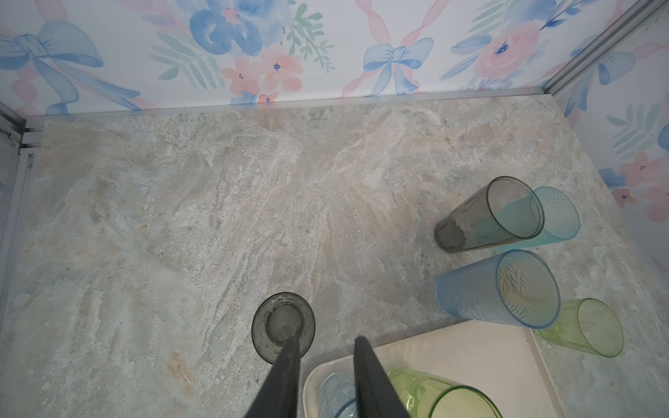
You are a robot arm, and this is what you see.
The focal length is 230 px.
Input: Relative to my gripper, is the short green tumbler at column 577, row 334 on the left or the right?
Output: Right
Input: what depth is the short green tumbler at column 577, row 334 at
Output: 337 millimetres
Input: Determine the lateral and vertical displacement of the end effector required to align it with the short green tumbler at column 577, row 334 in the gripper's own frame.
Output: Right 357 millimetres, then down 211 millimetres
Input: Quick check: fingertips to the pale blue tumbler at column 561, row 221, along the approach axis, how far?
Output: 248 millimetres
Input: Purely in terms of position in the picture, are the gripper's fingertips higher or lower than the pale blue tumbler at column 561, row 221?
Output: Lower
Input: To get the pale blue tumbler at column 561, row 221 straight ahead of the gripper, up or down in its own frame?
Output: Down
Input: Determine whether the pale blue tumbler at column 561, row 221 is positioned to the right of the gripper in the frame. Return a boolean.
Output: True
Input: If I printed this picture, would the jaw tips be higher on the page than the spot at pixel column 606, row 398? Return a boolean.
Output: True
